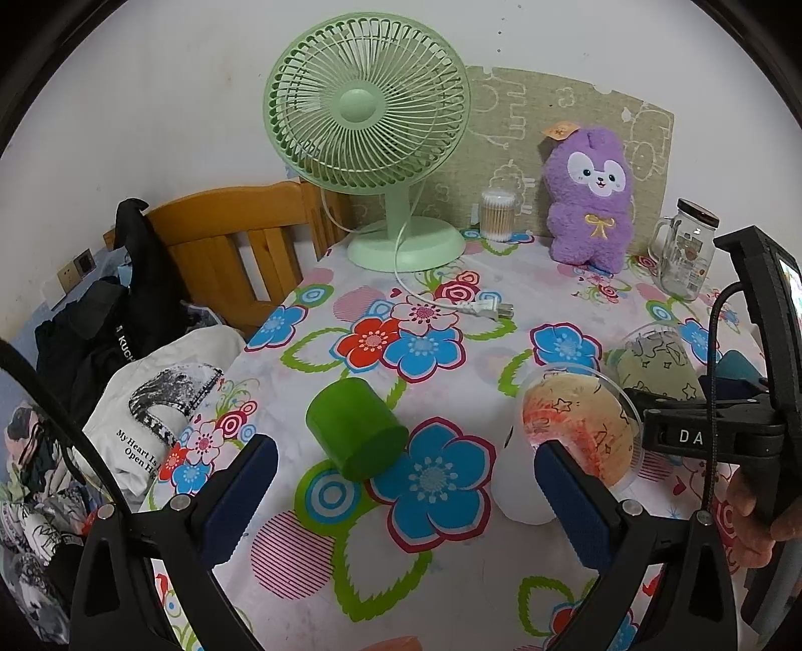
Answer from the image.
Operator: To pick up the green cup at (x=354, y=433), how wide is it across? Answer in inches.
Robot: 2.6
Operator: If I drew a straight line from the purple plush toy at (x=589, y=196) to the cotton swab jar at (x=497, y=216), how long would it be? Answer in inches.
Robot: 5.8
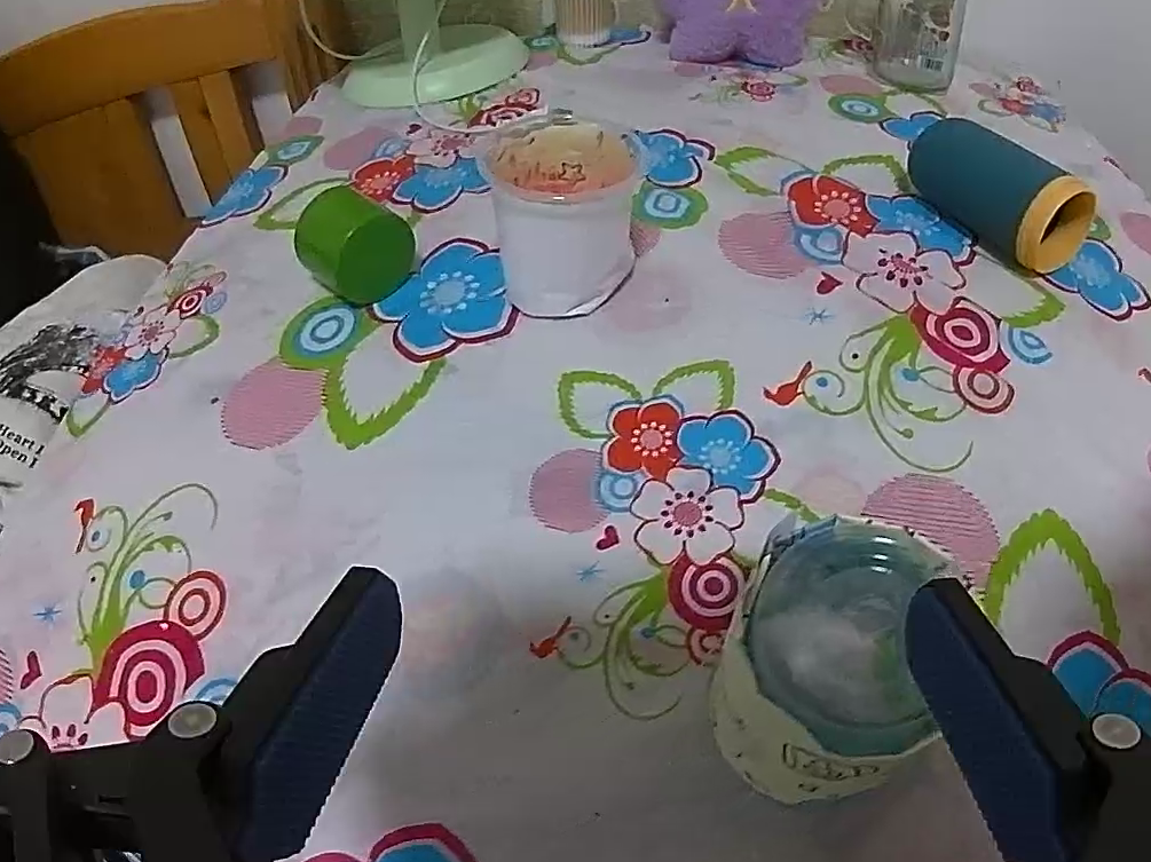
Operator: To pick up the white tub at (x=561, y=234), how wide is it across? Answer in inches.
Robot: 2.4
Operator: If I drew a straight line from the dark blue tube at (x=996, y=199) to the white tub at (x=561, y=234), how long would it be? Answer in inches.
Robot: 9.4
